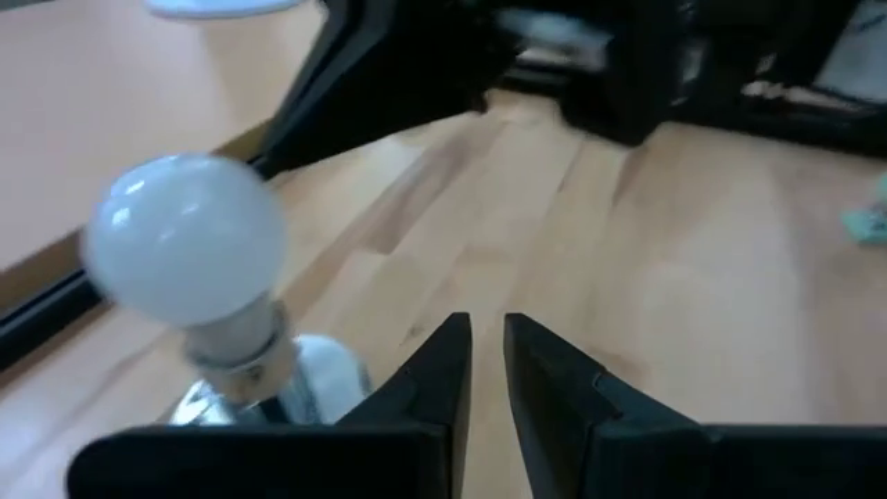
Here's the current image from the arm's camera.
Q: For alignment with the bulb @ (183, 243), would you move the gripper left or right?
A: Pretty sure it's left.
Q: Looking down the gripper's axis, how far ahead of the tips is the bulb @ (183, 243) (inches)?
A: 0.6 inches in the pointing direction.
